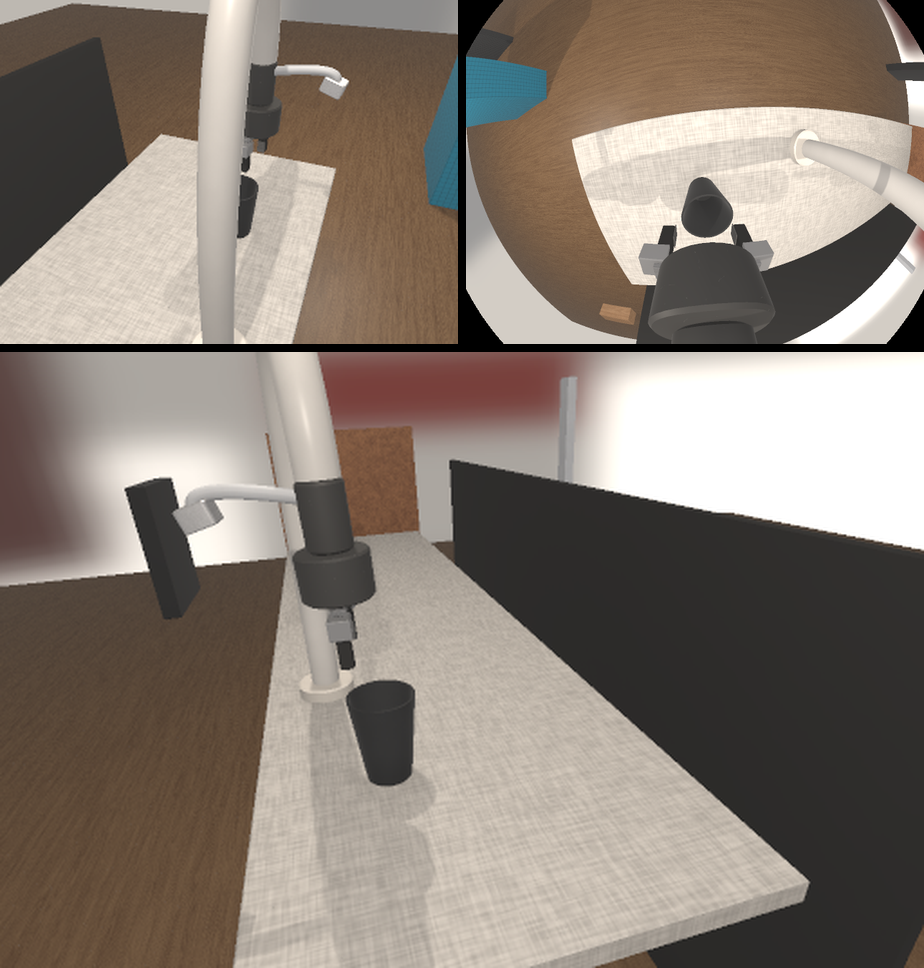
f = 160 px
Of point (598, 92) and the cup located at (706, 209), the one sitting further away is point (598, 92).
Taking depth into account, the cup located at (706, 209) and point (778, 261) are 37.7 centimetres apart.
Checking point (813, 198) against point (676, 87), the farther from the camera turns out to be point (676, 87).
